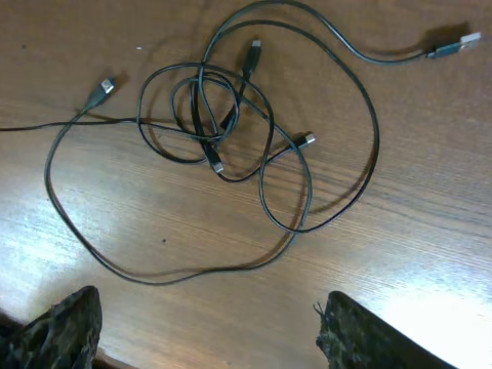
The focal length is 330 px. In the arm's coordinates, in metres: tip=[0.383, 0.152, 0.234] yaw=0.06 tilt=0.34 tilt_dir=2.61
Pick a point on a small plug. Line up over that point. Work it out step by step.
Small plug: at (469, 40)
Where the gripper would land: (288, 162)
Offset right in the picture ≈ 0.132 m
Offset up in the picture ≈ 0.103 m
Picture right, in the arm's axes = (cos(yaw), sin(yaw)) = (cos(0.06), sin(0.06)) = (0.998, 0.060)
Picture up, in the arm's axes = (-sin(yaw), cos(yaw)) = (-0.060, 0.998)
Move = offset right × picture right + offset up × picture up = 0.132 × (0.998, 0.060) + 0.103 × (-0.060, 0.998) = (0.126, 0.111) m
Target = tip + move = (0.383, 0.152) + (0.126, 0.111) = (0.509, 0.263) m
Length of the move = √(0.126² + 0.111²) = 0.168 m
Lined up before moving (within 0.02 m)? 0.168 ≥ 0.02, so no
